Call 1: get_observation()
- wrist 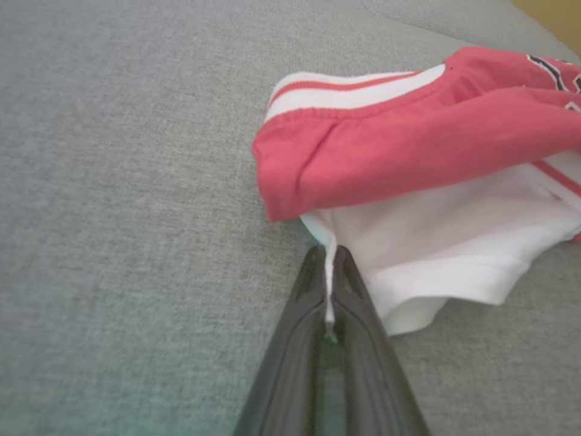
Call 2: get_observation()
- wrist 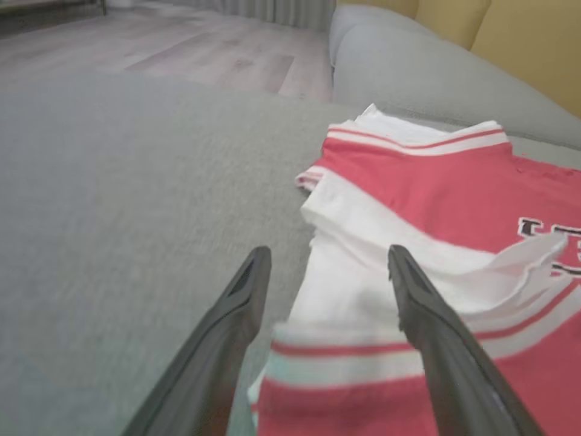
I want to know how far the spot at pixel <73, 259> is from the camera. Around 14.9 cm
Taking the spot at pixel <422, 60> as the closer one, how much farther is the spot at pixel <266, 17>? Around 241.1 cm
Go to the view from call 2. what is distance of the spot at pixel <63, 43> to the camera Around 168.9 cm
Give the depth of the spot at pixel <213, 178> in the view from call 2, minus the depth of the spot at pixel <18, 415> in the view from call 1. 13.3 cm
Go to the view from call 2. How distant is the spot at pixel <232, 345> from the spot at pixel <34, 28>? Around 259.1 cm
